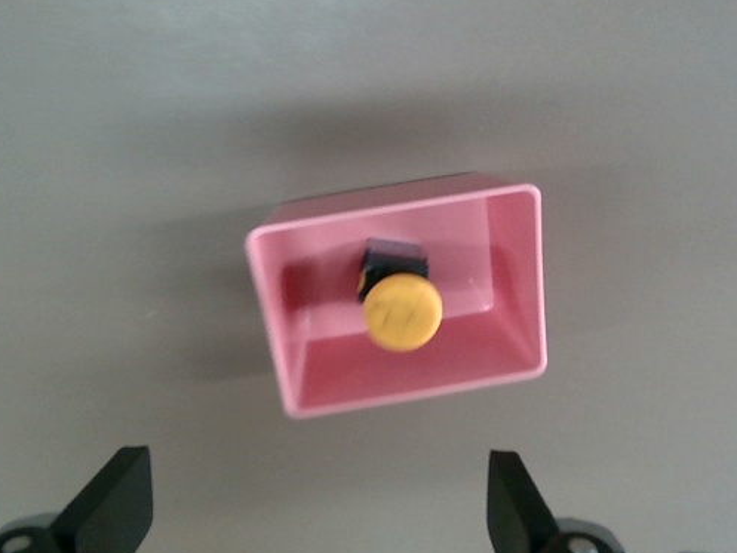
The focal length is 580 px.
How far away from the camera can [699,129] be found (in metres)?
0.347

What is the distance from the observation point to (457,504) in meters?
0.435

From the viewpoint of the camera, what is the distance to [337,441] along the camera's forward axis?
40.4 cm

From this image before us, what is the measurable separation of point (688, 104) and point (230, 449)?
1.209 feet

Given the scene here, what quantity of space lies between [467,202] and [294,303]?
0.123 metres

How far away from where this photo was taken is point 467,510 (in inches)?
17.24

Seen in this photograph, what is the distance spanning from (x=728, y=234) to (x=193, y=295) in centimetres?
34.7

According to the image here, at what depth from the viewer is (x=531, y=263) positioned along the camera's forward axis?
11.75 inches

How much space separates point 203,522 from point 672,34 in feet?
1.452

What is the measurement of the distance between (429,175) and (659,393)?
0.778 feet

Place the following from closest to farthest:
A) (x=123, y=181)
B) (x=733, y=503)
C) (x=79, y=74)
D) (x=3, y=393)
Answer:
(x=79, y=74) < (x=123, y=181) < (x=3, y=393) < (x=733, y=503)

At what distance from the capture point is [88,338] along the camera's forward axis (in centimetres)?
35.8

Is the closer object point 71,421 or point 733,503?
point 71,421

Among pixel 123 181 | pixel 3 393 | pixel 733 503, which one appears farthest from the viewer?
pixel 733 503

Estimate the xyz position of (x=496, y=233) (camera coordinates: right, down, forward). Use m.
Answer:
(0.076, -0.026, 0.344)

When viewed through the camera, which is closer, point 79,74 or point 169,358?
point 79,74

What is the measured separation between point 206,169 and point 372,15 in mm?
127

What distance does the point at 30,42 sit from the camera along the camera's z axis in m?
0.294

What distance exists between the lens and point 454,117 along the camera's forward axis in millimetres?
330

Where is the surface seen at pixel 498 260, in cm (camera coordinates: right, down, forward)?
(7.9, -1.0, 34.8)

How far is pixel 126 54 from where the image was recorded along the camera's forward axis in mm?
301

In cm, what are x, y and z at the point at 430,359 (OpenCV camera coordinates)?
(3.7, 4.9, 34.2)

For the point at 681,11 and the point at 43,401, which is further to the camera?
the point at 43,401
